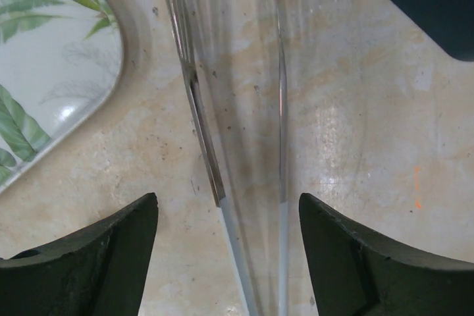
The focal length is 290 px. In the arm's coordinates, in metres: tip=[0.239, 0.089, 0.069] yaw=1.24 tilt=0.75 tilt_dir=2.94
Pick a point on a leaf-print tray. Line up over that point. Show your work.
Leaf-print tray: pixel (39, 46)
Spot straight below the gripper: (239, 178)
Gap right in the picture ≈ -0.137 m
Gap up in the picture ≈ 0.090 m
Picture right, in the arm's axes = (cos(yaw), sin(yaw)) = (cos(1.24), sin(1.24)) = (0.325, 0.946)
Picture up, in the arm's axes = (-sin(yaw), cos(yaw)) = (-0.946, 0.325)
Move = gap right × picture right + gap up × picture up = -0.137 × (0.325, 0.946) + 0.090 × (-0.946, 0.325) = (-0.130, -0.100) m
Target = tip + move = (0.239, 0.089) + (-0.130, -0.100) = (0.109, -0.011) m
Length of the move = √((-0.130)² + (-0.100)²) = 0.164 m
Lined up already (within 0.02 m)? 0.164 ≥ 0.02, so no
